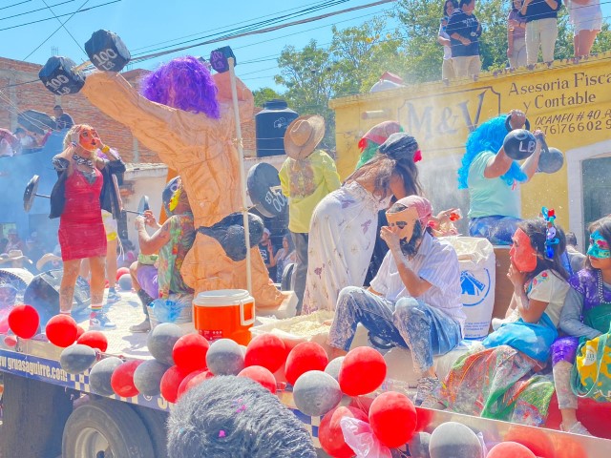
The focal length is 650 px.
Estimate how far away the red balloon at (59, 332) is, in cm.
382.2
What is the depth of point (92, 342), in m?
3.773
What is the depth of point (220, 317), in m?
3.451
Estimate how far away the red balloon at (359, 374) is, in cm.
239.3
